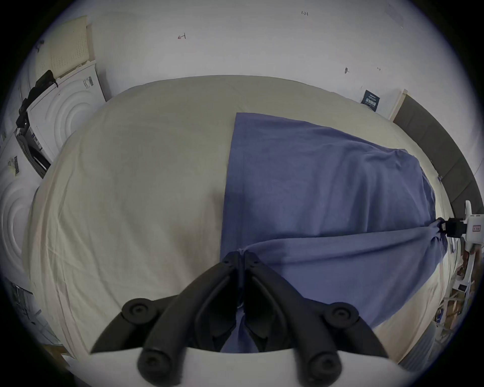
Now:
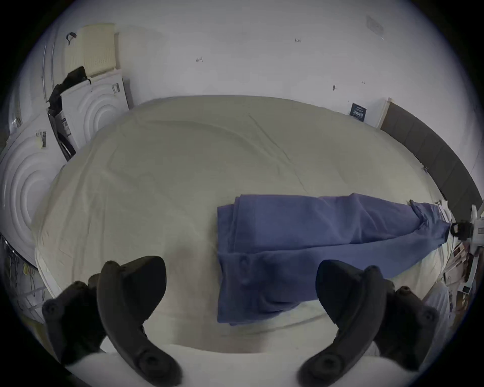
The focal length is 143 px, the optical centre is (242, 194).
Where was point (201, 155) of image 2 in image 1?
[150, 208]
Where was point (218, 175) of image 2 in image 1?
[174, 263]
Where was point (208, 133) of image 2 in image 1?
[170, 150]
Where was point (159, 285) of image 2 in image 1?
on the gripper
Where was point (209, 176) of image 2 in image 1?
[161, 264]
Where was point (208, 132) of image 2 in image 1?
[171, 148]
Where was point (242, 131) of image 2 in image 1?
[225, 142]
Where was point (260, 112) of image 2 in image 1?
[257, 101]
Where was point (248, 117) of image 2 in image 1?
[238, 110]
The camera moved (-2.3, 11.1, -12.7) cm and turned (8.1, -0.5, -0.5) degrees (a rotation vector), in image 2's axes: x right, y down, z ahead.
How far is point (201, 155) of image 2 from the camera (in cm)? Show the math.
In image 1: (150, 208)
Lens distortion: too large to triangulate
Depth ≈ 26.7 cm
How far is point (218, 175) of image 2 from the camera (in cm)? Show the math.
In image 1: (174, 263)
Lens distortion: too large to triangulate
Depth ≈ 23.2 cm
